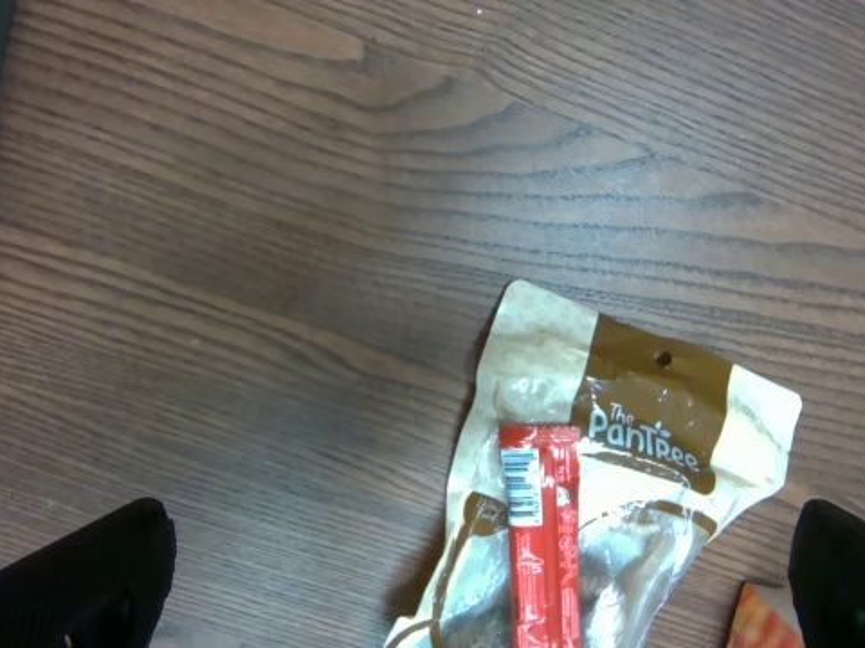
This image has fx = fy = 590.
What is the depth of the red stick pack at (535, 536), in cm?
24.7
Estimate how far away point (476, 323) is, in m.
0.27
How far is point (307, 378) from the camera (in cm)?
26.5
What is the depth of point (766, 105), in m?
0.26
